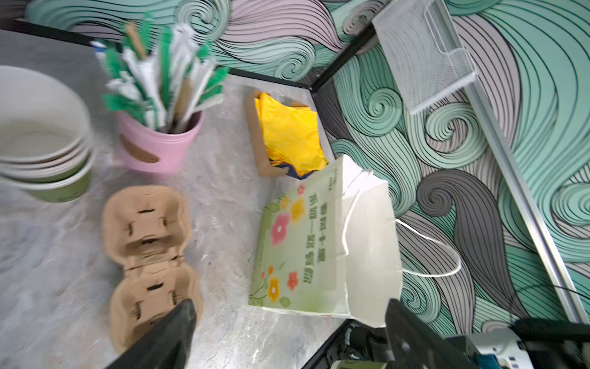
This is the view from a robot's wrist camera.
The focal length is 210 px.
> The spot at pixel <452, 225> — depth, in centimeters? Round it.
About 62cm
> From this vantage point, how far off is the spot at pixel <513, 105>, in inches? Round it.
About 19in
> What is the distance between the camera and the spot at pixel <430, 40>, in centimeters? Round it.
About 51cm
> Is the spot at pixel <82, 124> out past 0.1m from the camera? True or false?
True
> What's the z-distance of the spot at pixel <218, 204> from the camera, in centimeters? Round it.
About 45cm
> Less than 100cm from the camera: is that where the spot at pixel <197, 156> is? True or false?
True
